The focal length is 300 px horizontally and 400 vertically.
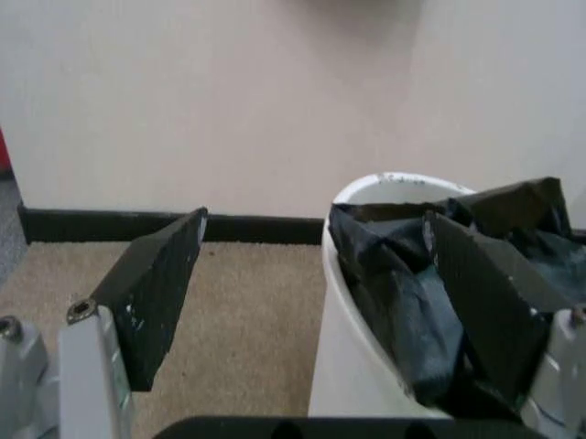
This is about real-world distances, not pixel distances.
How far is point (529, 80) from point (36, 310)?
962mm

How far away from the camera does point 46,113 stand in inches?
19.04

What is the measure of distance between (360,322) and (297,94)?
42.3cm

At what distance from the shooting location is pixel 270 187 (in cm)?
61.1

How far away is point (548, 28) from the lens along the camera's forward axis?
1.878 feet

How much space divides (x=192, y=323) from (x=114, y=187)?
0.25 m

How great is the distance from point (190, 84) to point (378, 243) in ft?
1.48

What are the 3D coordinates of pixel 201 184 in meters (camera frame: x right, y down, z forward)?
(-0.179, -0.052, 0.582)

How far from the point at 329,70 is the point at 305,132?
94 mm

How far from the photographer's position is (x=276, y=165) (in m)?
0.59

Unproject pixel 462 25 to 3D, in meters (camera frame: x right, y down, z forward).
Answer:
(0.311, -0.267, 0.540)

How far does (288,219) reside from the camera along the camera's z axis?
0.65 metres

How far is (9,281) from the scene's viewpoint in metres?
0.49

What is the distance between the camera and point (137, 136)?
0.52m

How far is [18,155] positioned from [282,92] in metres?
0.46

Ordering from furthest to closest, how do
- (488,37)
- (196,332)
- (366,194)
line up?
1. (488,37)
2. (196,332)
3. (366,194)

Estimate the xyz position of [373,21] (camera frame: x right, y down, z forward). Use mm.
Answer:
(139, -257, 512)

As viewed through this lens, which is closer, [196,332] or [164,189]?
[196,332]

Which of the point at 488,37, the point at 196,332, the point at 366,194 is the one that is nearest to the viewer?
the point at 366,194

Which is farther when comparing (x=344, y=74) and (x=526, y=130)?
(x=526, y=130)

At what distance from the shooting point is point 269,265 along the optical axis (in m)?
0.61

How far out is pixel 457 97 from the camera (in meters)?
0.60

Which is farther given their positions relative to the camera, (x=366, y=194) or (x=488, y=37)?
(x=488, y=37)
